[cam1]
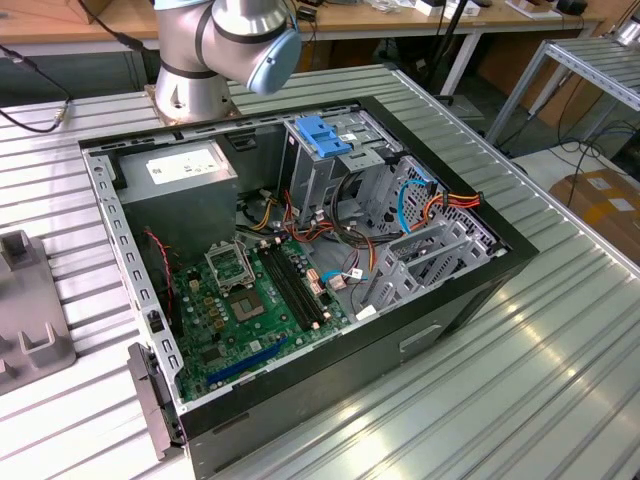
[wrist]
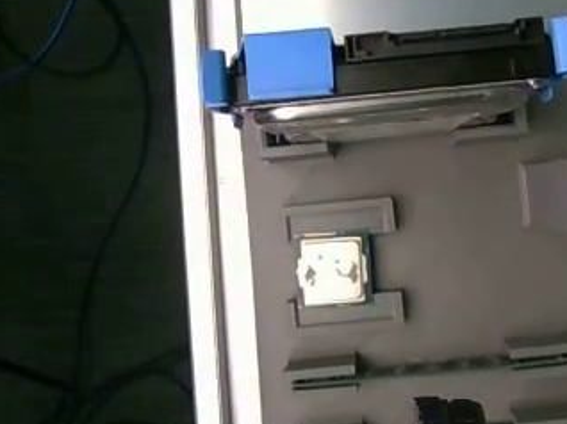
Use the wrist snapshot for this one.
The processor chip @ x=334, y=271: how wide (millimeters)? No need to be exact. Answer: 36 millimeters
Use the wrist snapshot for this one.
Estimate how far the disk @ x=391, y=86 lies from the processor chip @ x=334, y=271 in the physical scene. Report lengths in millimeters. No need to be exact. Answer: 155 millimeters
